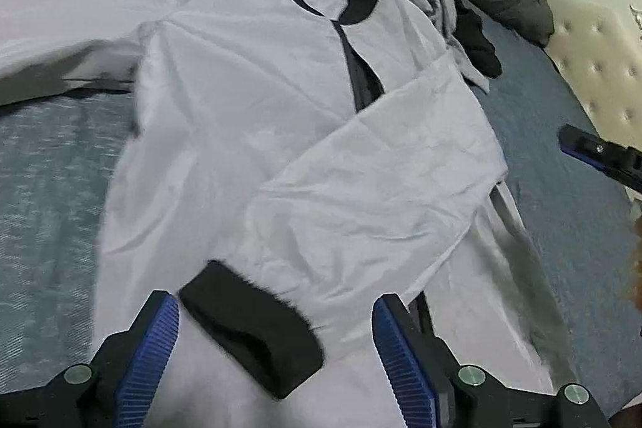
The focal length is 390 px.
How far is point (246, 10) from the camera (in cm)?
39.0
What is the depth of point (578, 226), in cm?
54.7
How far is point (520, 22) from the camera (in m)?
0.948
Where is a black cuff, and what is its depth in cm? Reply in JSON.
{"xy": [253, 333], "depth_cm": 21.6}
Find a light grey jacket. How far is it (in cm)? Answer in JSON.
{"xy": [246, 119], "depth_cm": 31.2}
